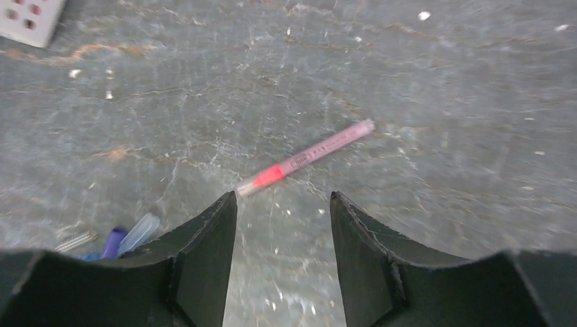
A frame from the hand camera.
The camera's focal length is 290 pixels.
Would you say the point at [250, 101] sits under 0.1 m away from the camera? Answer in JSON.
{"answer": false}
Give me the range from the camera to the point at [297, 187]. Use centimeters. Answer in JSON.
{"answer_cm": 24}
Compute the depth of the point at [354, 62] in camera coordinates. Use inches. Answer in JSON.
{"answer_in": 10}
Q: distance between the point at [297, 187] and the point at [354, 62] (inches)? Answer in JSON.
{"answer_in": 4}
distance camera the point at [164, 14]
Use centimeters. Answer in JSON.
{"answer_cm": 28}
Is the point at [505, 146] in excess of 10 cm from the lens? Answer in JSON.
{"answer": true}
